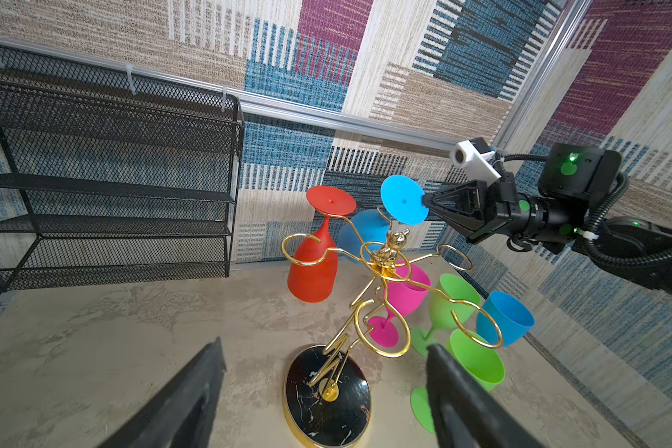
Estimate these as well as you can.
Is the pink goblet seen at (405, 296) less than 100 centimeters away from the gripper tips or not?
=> yep
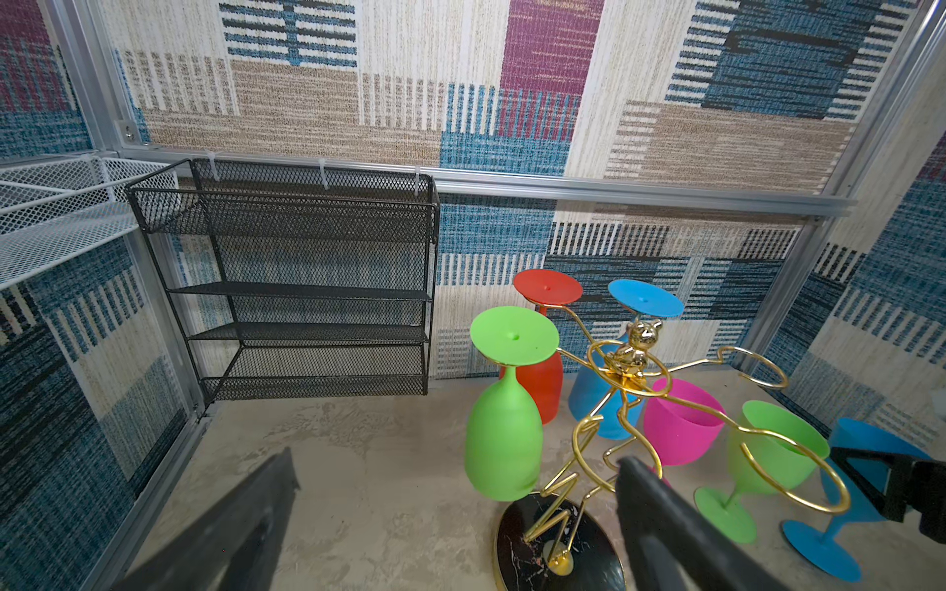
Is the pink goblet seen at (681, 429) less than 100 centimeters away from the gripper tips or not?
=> yep
